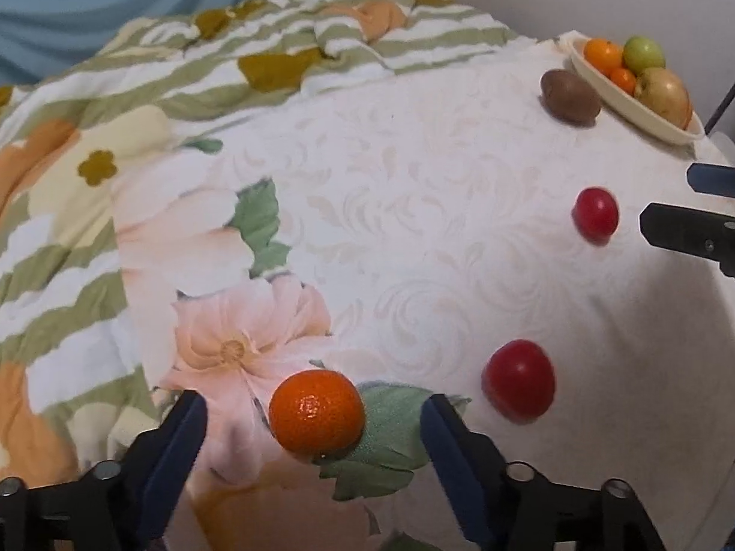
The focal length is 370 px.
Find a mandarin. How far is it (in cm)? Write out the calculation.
Location: (317, 412)
Opposite edges: (268, 421), (364, 407)
Apparent size = sqrt((364 - 268)**2 + (421 - 407)**2) = 97 px
Actual size ~ 3.6 cm
Distance from the camera = focal length * actual size / apparent size = 370 * 3.6 / 97 = 13.7 cm
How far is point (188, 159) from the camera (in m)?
0.237
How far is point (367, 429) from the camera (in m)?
0.149
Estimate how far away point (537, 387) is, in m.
0.129
